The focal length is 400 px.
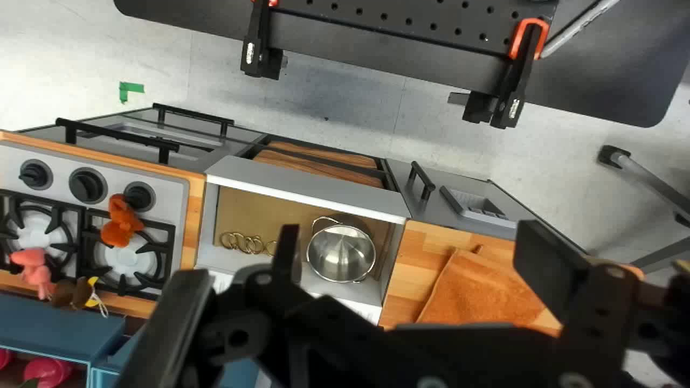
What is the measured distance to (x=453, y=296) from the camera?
0.65 m

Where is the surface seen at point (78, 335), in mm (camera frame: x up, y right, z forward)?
(-208, -388, 579)

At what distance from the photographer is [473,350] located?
0.288 ft

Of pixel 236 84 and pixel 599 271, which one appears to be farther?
pixel 236 84

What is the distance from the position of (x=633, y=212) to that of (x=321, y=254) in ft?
3.51

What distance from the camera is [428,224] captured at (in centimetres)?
63.0

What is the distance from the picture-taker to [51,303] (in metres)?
0.62

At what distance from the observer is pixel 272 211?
0.72 meters

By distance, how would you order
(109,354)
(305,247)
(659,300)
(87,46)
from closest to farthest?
(659,300)
(109,354)
(305,247)
(87,46)

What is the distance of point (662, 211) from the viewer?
121.9cm

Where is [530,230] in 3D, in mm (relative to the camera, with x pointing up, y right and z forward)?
(-14, 71, 150)

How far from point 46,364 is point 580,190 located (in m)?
1.34

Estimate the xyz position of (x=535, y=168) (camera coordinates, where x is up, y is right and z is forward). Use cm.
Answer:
(7.5, 57.8, 119.2)

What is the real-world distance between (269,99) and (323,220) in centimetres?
56.4

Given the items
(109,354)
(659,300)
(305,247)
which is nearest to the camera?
(659,300)

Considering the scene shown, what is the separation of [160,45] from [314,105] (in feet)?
1.50

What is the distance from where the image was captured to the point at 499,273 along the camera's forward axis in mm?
639

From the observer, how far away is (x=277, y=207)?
28.28 inches

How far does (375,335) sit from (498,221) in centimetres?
70.7

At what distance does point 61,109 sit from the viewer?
116.3 cm

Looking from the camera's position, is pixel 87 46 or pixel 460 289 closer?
pixel 460 289

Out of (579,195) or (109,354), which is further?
(579,195)

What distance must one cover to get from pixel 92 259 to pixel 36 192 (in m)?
0.13
